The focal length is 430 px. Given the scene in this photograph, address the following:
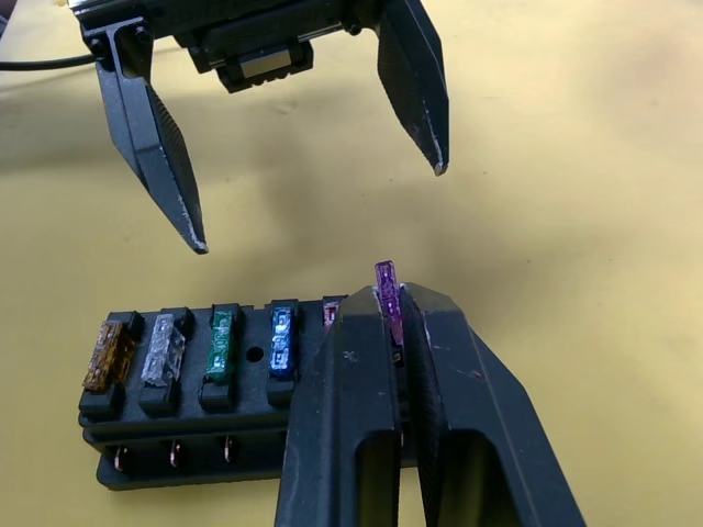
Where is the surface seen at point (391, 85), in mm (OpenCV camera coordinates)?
(15, -65, 159)

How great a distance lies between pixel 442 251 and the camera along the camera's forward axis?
6.75 inches

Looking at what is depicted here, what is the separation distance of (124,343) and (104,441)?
2.5 cm

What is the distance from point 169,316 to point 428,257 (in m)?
0.10

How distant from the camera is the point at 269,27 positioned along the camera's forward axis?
149 millimetres

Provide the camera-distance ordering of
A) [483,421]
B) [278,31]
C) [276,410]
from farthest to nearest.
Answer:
[278,31] > [276,410] > [483,421]

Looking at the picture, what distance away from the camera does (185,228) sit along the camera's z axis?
0.12m

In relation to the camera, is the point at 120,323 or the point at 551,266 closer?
the point at 120,323

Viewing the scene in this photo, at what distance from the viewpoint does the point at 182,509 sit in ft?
0.41

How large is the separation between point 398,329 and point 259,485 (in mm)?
67

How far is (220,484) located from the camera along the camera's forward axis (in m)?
0.13

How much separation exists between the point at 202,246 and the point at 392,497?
0.300ft

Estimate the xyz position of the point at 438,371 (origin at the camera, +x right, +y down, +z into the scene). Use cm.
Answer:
(1.4, 1.7, 6.6)

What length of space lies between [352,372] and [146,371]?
6.7 cm

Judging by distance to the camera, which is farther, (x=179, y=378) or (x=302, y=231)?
(x=302, y=231)

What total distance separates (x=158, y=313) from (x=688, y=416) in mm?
161

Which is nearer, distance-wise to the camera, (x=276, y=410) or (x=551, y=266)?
(x=276, y=410)

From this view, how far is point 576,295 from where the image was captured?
15.6 centimetres

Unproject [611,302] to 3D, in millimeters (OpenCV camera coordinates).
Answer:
(94, 15, 154)

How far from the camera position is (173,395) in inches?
4.31

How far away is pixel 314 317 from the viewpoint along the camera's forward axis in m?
0.12

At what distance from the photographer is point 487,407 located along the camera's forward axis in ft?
0.20

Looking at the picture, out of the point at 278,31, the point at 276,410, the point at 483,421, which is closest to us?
the point at 483,421
